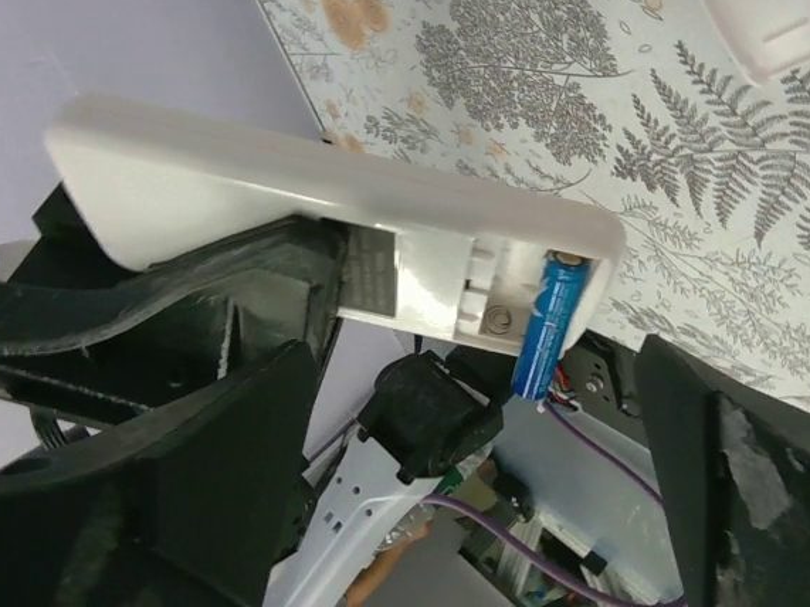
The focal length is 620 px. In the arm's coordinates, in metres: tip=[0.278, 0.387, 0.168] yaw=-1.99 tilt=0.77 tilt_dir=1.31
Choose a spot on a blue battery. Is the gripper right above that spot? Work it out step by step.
Blue battery: at (566, 270)
Where the gripper would land: (522, 304)
Error right in the picture ≈ 0.008 m
Error up in the picture ≈ 0.019 m
Picture right, in the arm's axes = (cos(yaw), sin(yaw)) = (cos(-1.99), sin(-1.99)) = (-0.407, -0.913)
Picture up, in the arm's axes = (-sin(yaw), cos(yaw)) = (0.913, -0.407)
Move = error right · picture right + error up · picture up = 0.008 · (-0.407, -0.913) + 0.019 · (0.913, -0.407) = (0.014, -0.015) m
Target = tip + move = (0.278, 0.387) + (0.014, -0.015) = (0.292, 0.372) m
Distance to move = √(0.014² + (-0.015)²) = 0.021 m
Lined up (within 0.02 m)? 0.021 ≥ 0.02, so no
